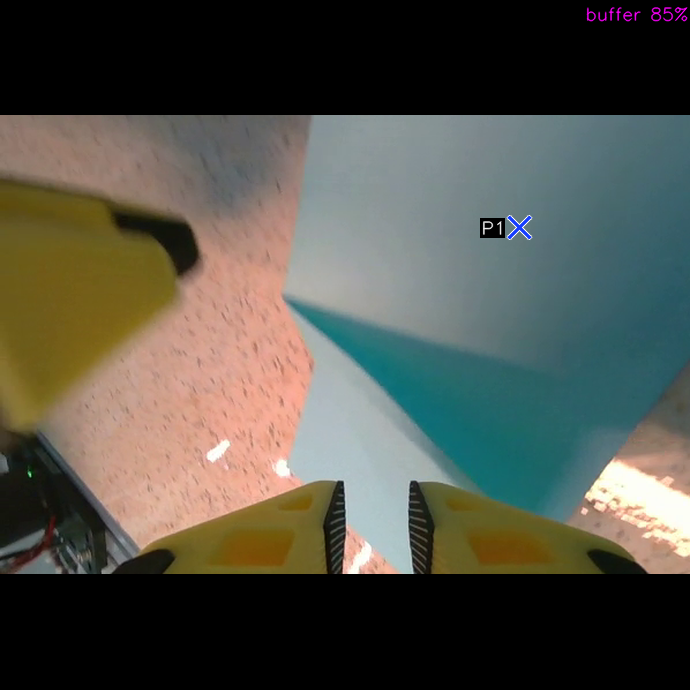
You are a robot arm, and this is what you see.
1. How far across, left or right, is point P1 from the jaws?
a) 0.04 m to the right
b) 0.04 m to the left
a)
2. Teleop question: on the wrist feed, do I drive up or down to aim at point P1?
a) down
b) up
b)
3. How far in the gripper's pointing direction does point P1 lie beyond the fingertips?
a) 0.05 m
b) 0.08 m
a)
